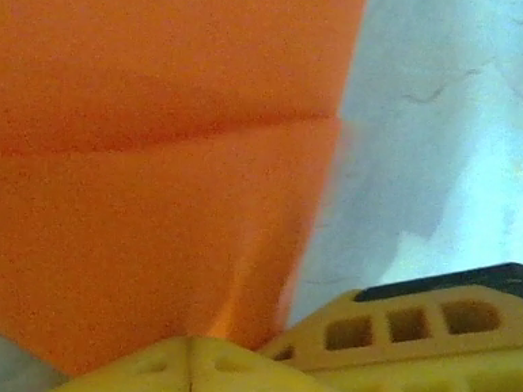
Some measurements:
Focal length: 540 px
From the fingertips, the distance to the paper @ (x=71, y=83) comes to 5.5 centimetres.
